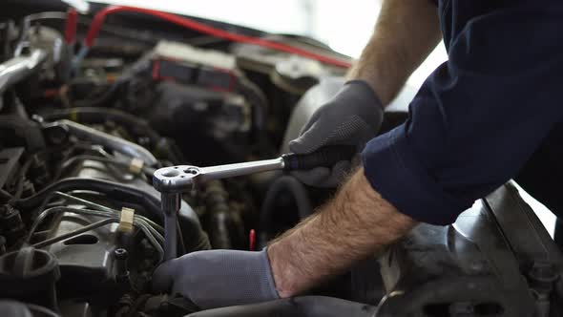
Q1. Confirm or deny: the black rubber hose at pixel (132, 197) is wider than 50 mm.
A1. No

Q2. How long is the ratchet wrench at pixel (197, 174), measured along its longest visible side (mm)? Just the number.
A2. 255

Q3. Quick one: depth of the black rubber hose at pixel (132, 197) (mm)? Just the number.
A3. 1251

